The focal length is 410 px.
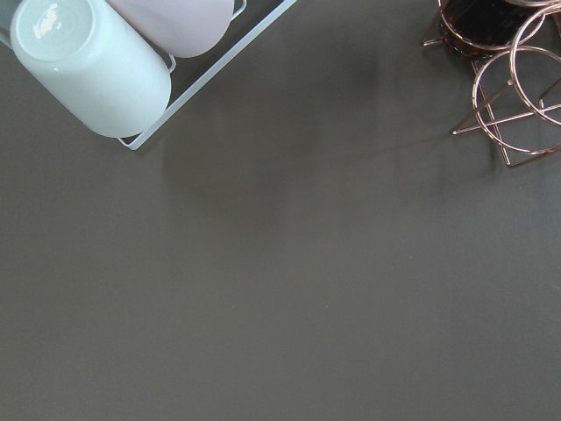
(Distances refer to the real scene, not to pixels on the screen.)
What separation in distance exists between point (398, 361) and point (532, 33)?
29.7cm

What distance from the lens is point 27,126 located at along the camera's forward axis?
389mm

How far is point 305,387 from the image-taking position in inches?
14.13

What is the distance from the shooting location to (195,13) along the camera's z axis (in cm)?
27.5

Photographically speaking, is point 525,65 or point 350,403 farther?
point 525,65

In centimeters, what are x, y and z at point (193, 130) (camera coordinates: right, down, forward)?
(-8.3, -7.8, 38.6)

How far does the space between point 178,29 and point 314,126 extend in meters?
0.153

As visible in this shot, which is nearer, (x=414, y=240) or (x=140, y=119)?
(x=140, y=119)

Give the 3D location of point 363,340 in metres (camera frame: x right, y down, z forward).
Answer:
(0.073, 0.113, 0.362)

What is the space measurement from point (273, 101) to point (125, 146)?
146 millimetres

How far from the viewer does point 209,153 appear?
1.256ft

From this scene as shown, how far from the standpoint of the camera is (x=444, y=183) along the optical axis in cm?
37.5

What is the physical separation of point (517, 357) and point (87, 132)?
0.442 meters

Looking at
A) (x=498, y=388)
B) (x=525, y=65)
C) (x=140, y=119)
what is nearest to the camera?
(x=140, y=119)

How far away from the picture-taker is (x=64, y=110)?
389 millimetres

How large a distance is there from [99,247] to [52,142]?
0.366 feet

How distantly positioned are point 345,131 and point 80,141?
25.1 centimetres

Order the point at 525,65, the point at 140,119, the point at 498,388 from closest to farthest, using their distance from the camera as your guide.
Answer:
the point at 140,119 < the point at 498,388 < the point at 525,65

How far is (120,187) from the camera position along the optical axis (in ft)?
1.250

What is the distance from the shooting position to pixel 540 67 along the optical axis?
0.383 meters

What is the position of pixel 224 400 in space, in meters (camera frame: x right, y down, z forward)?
(-0.049, 0.165, 0.359)

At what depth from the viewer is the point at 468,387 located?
0.355 m
